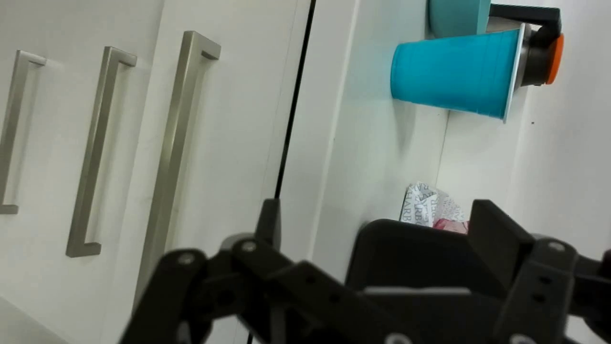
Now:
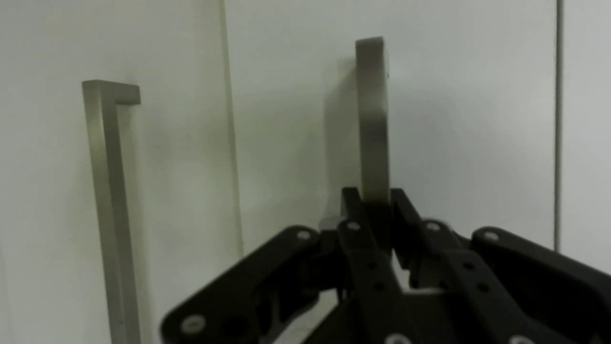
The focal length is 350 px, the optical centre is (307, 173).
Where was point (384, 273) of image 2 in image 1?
on the gripper
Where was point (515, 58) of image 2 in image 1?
[283, 63]
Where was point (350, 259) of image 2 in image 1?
on the gripper
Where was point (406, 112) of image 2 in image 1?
[234, 84]
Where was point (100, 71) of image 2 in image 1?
[121, 45]
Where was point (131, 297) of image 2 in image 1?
[95, 171]
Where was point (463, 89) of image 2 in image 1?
[260, 75]
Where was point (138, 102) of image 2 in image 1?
[133, 65]
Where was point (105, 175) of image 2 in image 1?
[100, 97]
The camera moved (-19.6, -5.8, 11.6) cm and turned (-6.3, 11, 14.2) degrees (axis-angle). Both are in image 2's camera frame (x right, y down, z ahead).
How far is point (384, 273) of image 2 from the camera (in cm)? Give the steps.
In image 1: it moves with the camera, so can't triangulate
Estimated depth ≈ 9.4 cm
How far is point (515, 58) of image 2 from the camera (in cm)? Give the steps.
In image 1: (283, 63)
Lens distortion: small
Corrected for the turn = (283, 63) rotated by (6.3, -11, -14.2) degrees = (178, 33)
Parallax in x = 178 − 515 = -337 px
Pixels from centre = 178 − 307 = -129 px
Depth = (focal length × move right − pixels from centre × move ahead) ÷ parallax = (350 × (-19.6) − (-129) × 11.6) ÷ (-337) = (-6860 − (-1496.4)) ÷ (-337) = -5363.6 ÷ (-337) = 15.9 cm
